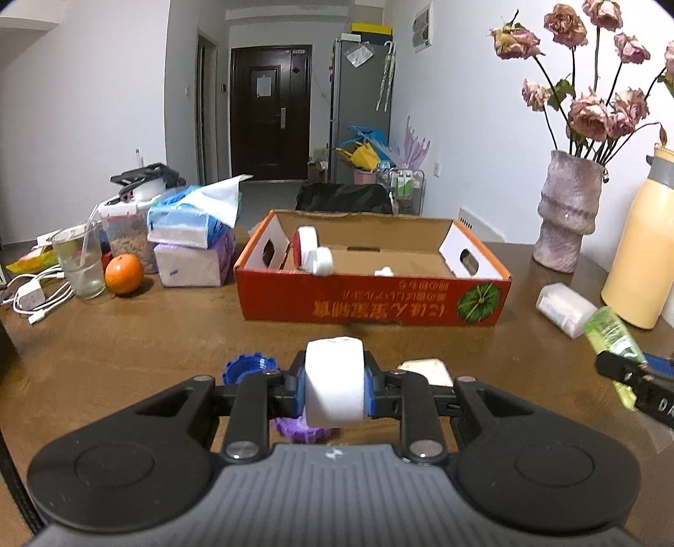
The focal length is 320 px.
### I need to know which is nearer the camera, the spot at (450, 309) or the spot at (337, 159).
spot at (450, 309)

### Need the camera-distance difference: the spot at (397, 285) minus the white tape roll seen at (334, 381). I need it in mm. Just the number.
232

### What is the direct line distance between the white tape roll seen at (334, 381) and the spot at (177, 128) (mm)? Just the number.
3090

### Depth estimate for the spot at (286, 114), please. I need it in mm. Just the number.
4118

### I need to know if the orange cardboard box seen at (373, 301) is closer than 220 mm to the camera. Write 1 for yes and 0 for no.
0

